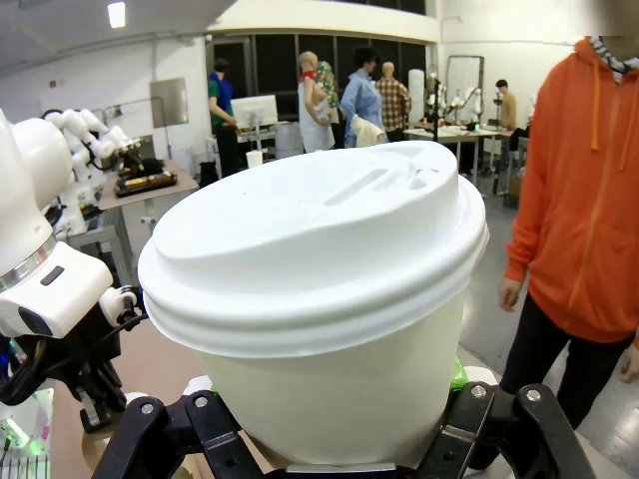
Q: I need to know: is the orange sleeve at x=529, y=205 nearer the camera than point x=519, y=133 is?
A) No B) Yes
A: B
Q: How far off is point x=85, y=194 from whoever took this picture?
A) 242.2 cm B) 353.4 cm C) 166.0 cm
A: A
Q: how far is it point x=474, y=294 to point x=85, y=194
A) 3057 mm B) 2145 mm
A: A
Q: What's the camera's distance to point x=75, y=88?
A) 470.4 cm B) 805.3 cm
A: A
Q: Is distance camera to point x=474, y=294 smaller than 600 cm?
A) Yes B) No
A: A
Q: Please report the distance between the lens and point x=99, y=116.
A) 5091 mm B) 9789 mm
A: A
